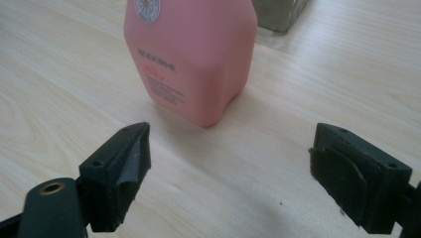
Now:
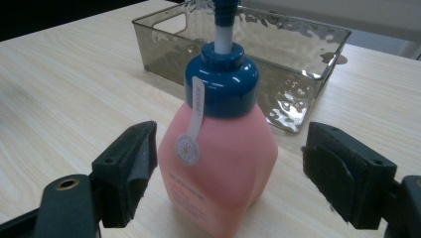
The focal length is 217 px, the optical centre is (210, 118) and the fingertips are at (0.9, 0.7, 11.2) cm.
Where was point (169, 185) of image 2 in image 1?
[143, 71]
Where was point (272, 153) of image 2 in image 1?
[250, 19]
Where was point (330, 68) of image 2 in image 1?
out of view
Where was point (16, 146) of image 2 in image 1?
out of view
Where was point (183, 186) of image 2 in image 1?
[154, 62]
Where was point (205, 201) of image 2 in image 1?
[177, 70]
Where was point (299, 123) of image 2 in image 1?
[287, 20]
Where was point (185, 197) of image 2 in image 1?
[159, 80]
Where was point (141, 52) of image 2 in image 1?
out of view
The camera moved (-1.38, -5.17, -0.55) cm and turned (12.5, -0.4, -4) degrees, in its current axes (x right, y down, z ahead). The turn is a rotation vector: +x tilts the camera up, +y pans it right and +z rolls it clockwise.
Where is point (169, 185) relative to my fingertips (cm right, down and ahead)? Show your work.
In image 1: (143, 71)
Lens distortion: small
Without the rotation = (143, 71) rotated by (-12.5, 0.4, 4) degrees = (148, 115)
Disparity in y = 115 - 185 = -70 px
Pixels from centre = 115 - 118 = -3 px
Depth = (focal length × move down - pixels from centre × move ahead) / disparity = (217 × (-5.17) - (-3) × (-0.55)) / (-70) = (-1121.89 - 1.65) / (-70) = -1123.54 / (-70) = 16.1 cm
Right of the camera = (x - centre x) × depth / focal length = (169 - 210) × 16.1 / 217 = -3.0 cm
Down from the camera = (y - centre y) × depth / focal length = (185 - 118) × 16.1 / 217 = 5.0 cm
From the fingertips = (right, down, depth) - fingertips = (-3.0, 5.0, 16.1) - (0.9, 0.7, 11.2) = (-3.9, 4.3, 4.9) cm
Between the fingers? no
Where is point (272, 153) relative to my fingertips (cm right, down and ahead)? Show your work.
In image 1: (250, 19)
Lens distortion: small
Without the rotation = (250, 19) rotated by (-12.5, 0.4, 4) degrees = (254, 74)
Disparity in y = 74 - 153 = -79 px
Pixels from centre = 74 - 118 = -44 px
Depth = (focal length × move down - pixels from centre × move ahead) / disparity = (217 × (-5.17) - (-44) × (-0.55)) / (-79) = (-1121.89 - 24.2) / (-79) = -1146.09 / (-79) = 14.5 cm
Right of the camera = (x - centre x) × depth / focal length = (272 - 210) × 14.5 / 217 = 4.1 cm
Down from the camera = (y - centre y) × depth / focal length = (153 - 118) × 14.5 / 217 = 2.3 cm
From the fingertips = (right, down, depth) - fingertips = (4.1, 2.3, 14.5) - (0.9, 0.7, 11.2) = (3.2, 1.6, 3.3) cm
Between the fingers? no
